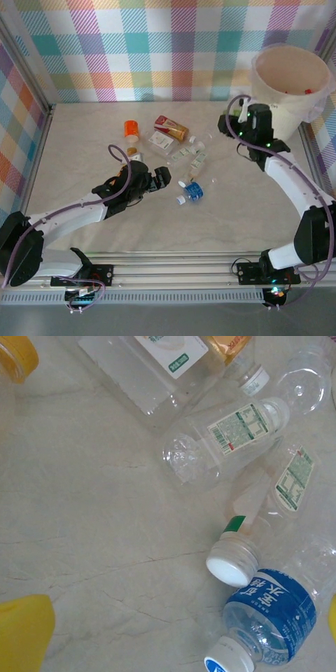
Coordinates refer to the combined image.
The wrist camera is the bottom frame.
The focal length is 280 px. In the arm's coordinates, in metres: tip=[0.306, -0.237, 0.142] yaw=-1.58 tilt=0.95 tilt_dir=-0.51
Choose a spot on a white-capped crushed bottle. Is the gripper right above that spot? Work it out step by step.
White-capped crushed bottle: at (234, 563)
Spot straight below the gripper: (90, 605)
Offset right in the image ≈ 0.091 m
Offset up in the image ≈ 0.030 m
Image right, in the arm's axes = (cos(yaw), sin(yaw)) = (cos(-1.58), sin(-1.58)) = (-0.009, -1.000)
Image up, in the arm's axes = (-sin(yaw), cos(yaw)) = (1.000, -0.009)
Move = offset right × image right + offset up × image up = 0.091 × (-0.009, -1.000) + 0.030 × (1.000, -0.009) = (0.029, -0.091) m
Goal = tip + move = (0.306, -0.237) + (0.029, -0.091) = (0.335, -0.328) m
Distance to move = √(0.029² + (-0.091)²) = 0.096 m
Lined up (within 0.02 m)? 0.096 ≥ 0.02, so no
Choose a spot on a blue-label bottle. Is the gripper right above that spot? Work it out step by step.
Blue-label bottle: at (276, 616)
Spot straight below the gripper: (90, 605)
Offset right in the image ≈ 0.114 m
Offset up in the image ≈ -0.008 m
Image right, in the arm's axes = (cos(yaw), sin(yaw)) = (cos(-1.58), sin(-1.58)) = (-0.009, -1.000)
Image up, in the arm's axes = (-sin(yaw), cos(yaw)) = (1.000, -0.009)
Move = offset right × image right + offset up × image up = 0.114 × (-0.009, -1.000) + (-0.008) × (1.000, -0.009) = (-0.009, -0.114) m
Goal = tip + move = (0.306, -0.237) + (-0.009, -0.114) = (0.297, -0.351) m
Distance to move = √((-0.009)² + (-0.114)²) = 0.114 m
Lined up (within 0.02 m)? 0.114 ≥ 0.02, so no
